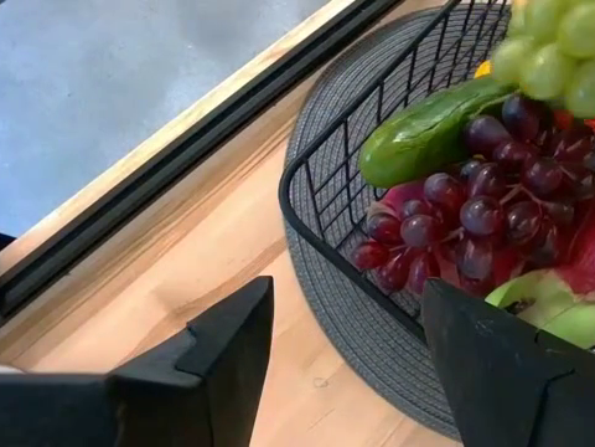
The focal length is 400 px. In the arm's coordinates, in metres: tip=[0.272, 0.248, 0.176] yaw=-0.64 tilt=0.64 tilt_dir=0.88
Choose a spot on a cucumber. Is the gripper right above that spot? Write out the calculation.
Cucumber: at (410, 148)
Going straight down, the gripper lands at: (323, 328)
Gap right in the image ≈ 0.041 m
Gap up in the image ≈ 0.088 m
Image right, in the arm's axes = (cos(yaw), sin(yaw)) = (cos(-0.64), sin(-0.64)) = (0.802, -0.597)
Image up, in the arm's axes = (-sin(yaw), cos(yaw)) = (0.597, 0.802)
Move = gap right · image right + gap up · image up = 0.041 · (0.802, -0.597) + 0.088 · (0.597, 0.802) = (0.085, 0.046) m
New position = tip + move = (0.272, 0.248) + (0.085, 0.046) = (0.357, 0.294) m
Length of the move = √(0.085² + 0.046²) = 0.097 m
Lined up (within 0.02 m)? 0.097 ≥ 0.02, so no
